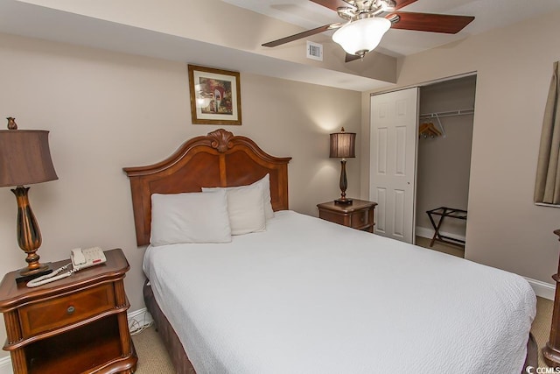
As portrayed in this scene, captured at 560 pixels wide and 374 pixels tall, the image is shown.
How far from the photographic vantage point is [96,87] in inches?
76.2

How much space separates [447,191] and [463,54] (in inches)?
73.2

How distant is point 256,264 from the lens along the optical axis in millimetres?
1646

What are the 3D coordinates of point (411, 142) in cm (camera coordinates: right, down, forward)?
(157, -53, 330)

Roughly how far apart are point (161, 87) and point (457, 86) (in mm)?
3596

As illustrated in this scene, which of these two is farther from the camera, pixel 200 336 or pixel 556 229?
pixel 556 229

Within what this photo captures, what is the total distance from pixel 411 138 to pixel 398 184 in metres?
0.58

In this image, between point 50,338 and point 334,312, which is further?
point 50,338

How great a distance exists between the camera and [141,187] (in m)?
2.14

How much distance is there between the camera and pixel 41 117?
5.80 feet

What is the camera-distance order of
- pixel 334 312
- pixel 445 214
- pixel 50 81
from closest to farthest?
1. pixel 334 312
2. pixel 50 81
3. pixel 445 214

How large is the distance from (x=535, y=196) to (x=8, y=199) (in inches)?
155

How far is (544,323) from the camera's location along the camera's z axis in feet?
6.89

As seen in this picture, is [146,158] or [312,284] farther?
[146,158]

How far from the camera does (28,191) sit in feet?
5.51

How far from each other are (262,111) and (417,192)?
2.81 meters

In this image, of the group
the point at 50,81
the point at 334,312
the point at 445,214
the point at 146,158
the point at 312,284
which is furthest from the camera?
the point at 445,214

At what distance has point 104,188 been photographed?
201cm

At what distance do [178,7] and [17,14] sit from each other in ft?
2.74

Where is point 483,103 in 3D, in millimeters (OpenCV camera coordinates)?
(1952, -798, 2652)

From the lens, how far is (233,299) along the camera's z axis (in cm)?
125

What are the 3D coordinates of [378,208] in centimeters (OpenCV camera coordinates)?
(135, 30, 379)

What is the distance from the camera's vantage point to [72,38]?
177 centimetres
